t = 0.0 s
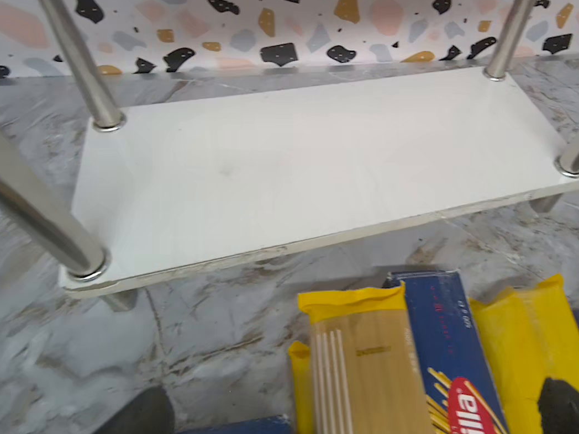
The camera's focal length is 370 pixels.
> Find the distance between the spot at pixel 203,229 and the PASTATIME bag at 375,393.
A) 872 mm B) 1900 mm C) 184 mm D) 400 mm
C
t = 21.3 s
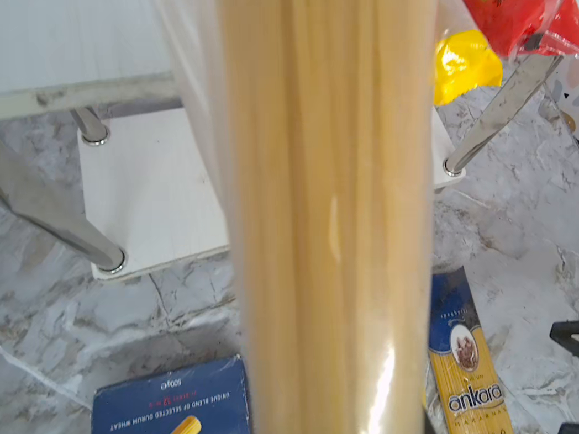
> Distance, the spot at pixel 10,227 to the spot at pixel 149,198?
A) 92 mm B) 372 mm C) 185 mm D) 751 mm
C
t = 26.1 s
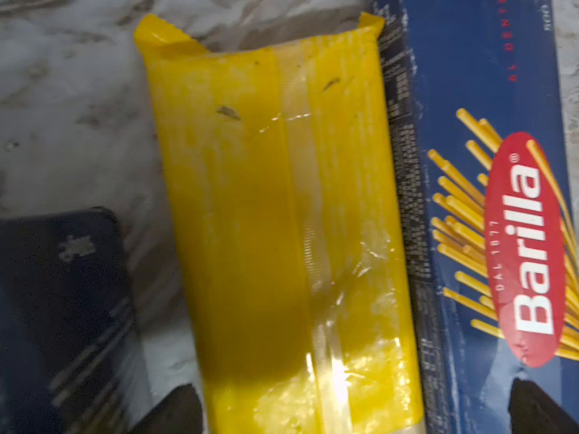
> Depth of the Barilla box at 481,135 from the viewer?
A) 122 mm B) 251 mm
A
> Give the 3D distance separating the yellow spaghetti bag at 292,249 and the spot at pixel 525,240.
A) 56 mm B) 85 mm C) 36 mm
B
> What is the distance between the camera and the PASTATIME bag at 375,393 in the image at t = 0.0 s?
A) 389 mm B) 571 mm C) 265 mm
C
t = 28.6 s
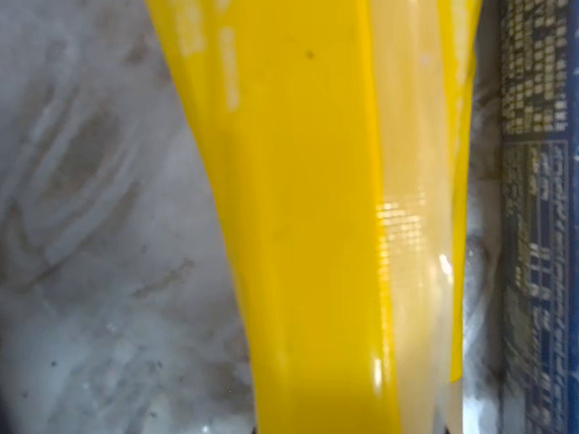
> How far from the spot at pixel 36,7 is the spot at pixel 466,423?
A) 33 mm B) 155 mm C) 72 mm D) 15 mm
B
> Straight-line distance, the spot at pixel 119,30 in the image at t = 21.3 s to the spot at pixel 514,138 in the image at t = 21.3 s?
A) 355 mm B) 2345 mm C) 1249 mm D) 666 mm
D
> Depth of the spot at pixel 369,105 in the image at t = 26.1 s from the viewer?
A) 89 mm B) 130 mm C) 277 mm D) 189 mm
B
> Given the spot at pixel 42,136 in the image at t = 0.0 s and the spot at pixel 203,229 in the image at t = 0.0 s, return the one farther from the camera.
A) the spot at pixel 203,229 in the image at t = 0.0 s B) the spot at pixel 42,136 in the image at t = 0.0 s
B
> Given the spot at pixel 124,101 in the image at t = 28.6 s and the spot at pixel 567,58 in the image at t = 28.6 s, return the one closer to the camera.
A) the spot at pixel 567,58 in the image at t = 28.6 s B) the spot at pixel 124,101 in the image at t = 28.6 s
A
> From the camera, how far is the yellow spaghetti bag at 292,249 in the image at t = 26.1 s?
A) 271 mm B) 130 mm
B
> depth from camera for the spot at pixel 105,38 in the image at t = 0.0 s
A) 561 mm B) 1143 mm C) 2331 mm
A
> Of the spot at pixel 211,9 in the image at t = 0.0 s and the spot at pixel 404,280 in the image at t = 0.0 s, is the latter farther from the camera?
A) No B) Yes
A
